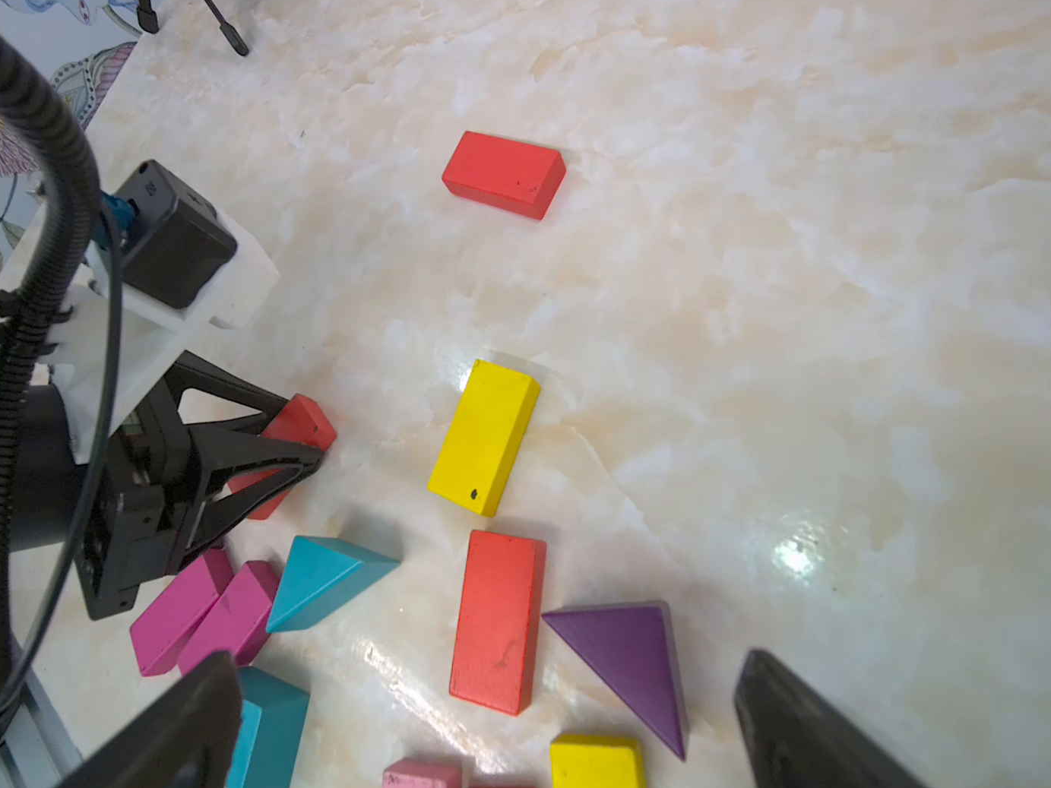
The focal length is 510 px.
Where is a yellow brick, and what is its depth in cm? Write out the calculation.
Location: (495, 406)
Opposite edges: (451, 425), (517, 449)
Apparent size = √((517 − 451)² + (449 − 425)²) = 70 px
Real size ≈ 3.2 cm
Depth = focal length × real size ÷ apparent size = 510 × 3.2 ÷ 70 = 23.3 cm
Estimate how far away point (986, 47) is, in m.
0.203
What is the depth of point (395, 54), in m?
0.344
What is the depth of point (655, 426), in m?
0.212
